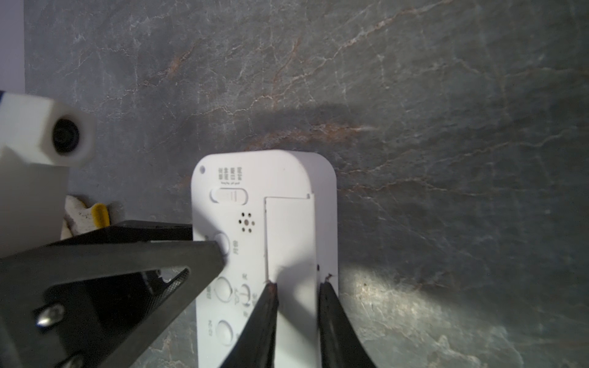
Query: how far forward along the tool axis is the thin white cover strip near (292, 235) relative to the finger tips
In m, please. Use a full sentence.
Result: Looking down the gripper's axis, the fingertips are behind the thin white cover strip near (292, 235) by 0.008 metres.
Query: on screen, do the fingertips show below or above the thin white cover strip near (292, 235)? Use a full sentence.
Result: The fingertips appear below the thin white cover strip near (292, 235) in the 2D image.
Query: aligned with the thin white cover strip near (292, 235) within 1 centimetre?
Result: No.
